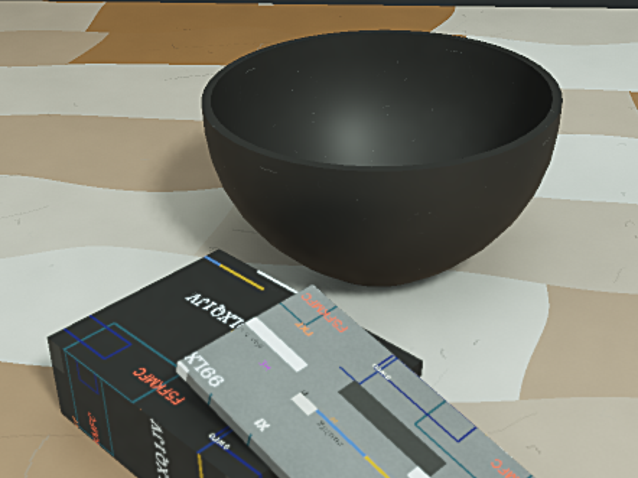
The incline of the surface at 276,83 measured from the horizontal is 83 deg.
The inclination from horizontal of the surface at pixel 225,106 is 84 deg.
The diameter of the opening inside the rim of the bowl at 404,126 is 0.109 m.
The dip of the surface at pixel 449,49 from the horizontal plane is 89 deg.
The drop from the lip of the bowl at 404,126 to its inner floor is 0.058 m.
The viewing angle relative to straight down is 59 deg.
